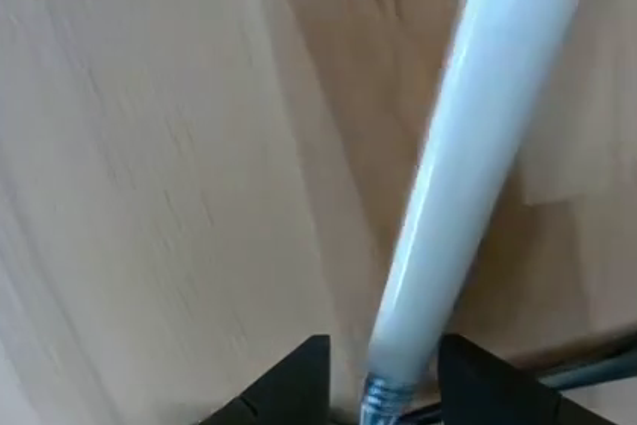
Is it false that the white-handled fork near <443, 223> sits left of the photo's centre?
A) yes B) no
A

Suppose a camera move to centre the white-handled fork near <443, 223> is too large. Which side of centre will the white-handled fork near <443, 223> end up on, left or right?
A) right B) left
B

